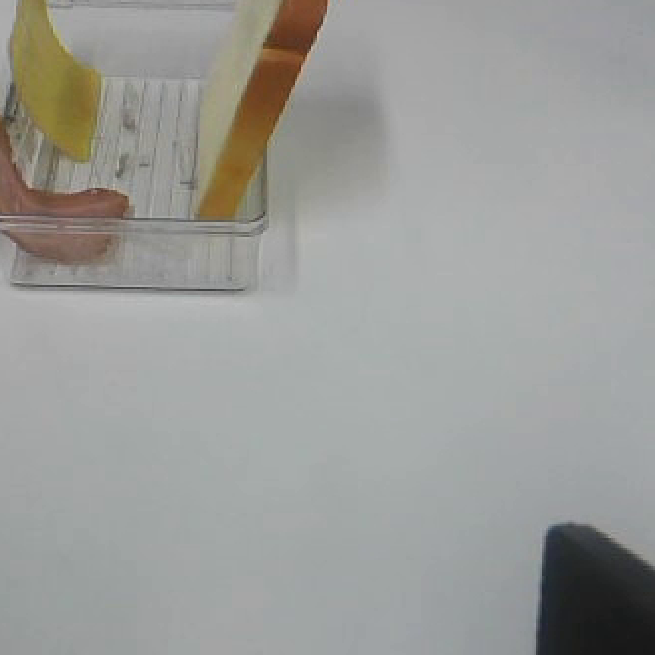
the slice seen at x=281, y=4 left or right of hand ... right
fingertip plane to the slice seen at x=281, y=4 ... 343 millimeters
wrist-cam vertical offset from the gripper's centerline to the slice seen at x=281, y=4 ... up: 59 millimeters
